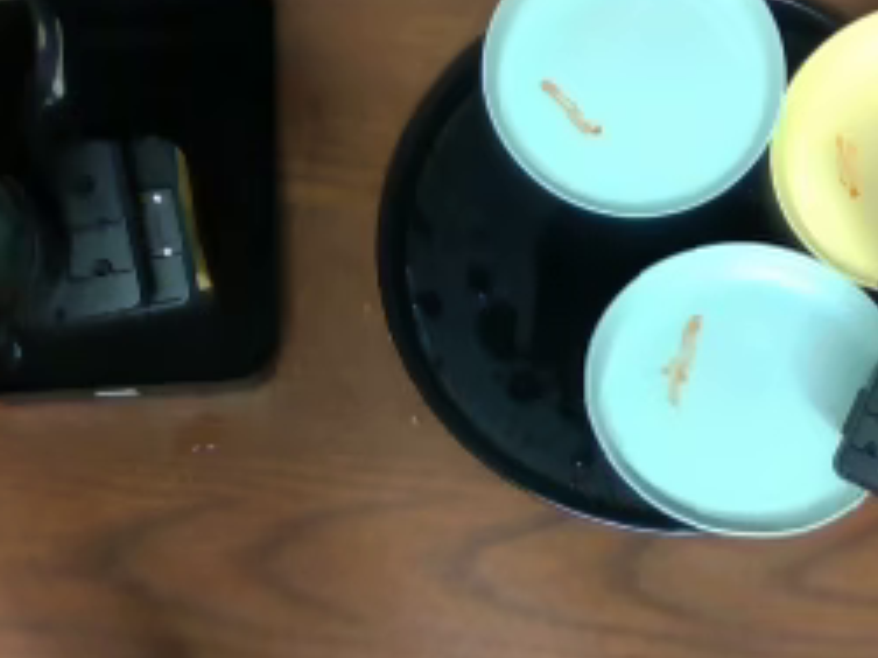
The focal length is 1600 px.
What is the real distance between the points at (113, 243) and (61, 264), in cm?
2.0
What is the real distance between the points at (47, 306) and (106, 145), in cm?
6.4
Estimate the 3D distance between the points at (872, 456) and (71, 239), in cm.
41.1
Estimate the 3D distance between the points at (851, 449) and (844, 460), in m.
0.006
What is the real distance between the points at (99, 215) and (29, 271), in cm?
4.5
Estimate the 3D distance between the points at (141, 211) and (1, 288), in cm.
8.3
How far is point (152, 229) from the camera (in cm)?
60.9
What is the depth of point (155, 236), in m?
0.609
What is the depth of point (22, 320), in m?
0.592
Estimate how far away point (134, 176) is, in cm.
60.1
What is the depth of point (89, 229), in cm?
59.0
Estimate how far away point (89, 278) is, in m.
0.590
